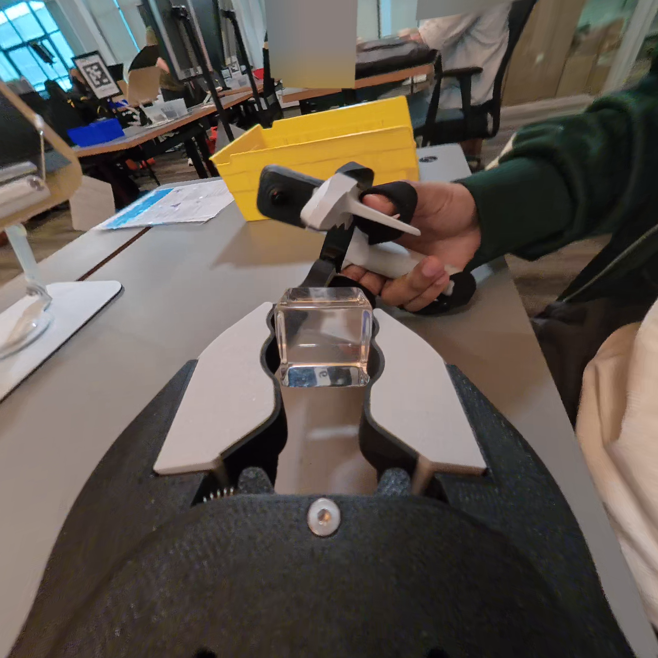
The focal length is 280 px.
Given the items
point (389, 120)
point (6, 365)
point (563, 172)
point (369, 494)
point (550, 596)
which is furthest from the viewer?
point (389, 120)

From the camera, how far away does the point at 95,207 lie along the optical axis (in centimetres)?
215.5

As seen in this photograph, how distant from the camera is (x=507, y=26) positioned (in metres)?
1.430

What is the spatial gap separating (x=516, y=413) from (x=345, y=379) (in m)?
0.138

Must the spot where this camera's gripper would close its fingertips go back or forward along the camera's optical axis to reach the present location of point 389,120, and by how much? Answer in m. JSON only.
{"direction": "forward", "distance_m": 0.349}

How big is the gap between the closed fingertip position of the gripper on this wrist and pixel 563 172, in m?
0.238

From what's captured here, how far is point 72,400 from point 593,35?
16.014 ft

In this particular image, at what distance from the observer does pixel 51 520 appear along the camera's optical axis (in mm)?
182

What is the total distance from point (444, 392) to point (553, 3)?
15.382ft

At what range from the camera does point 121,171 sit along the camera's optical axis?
2.174 m

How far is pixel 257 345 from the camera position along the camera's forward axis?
99 mm

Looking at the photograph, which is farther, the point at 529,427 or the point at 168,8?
the point at 168,8

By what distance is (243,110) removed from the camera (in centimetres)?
342.7

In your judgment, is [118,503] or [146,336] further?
[146,336]

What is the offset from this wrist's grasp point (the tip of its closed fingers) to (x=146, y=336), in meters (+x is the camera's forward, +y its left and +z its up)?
(0.158, 0.199, -0.018)

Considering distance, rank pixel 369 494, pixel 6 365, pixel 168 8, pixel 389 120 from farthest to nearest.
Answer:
pixel 168 8
pixel 389 120
pixel 6 365
pixel 369 494

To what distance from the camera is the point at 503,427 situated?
7.0cm

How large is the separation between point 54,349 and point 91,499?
1.183ft

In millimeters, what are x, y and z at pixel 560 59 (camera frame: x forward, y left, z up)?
(2944, -2469, 2874)

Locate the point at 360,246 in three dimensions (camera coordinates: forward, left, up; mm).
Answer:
(212, -24, 63)

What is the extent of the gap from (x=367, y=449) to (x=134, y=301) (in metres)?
0.391

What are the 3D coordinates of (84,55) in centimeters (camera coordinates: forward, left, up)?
(241.2, 214.0, 239.1)

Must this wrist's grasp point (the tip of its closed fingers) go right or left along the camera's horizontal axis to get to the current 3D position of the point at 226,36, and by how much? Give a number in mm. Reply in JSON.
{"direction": "left", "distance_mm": 436}

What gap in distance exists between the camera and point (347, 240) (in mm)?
213

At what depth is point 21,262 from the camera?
0.337 metres

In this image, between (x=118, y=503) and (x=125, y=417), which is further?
(x=125, y=417)

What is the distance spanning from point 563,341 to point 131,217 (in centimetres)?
77.2
